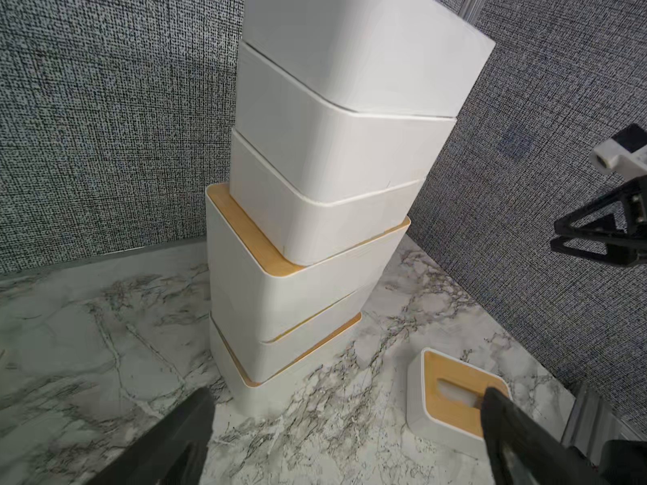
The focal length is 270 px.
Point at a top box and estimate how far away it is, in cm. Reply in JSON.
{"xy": [385, 56], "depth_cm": 15.4}
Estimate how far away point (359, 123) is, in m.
0.167
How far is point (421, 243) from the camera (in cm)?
91.3
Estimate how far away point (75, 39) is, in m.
0.341
